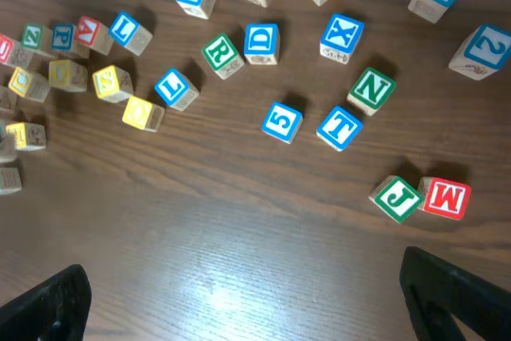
Would shifting the gripper to the right, as the camera sees it, shrink its sideways misalignment with the blue cube at 339,129? Answer: Yes
The yellow cube at 144,114 should sit in the middle of the final image. Trimming is not allowed, only adding canvas: which side, left or right? Answer: Left
Suppose the blue cube at 339,129 gets nudged to the left in the picture; would it end up more centred? Answer: Yes
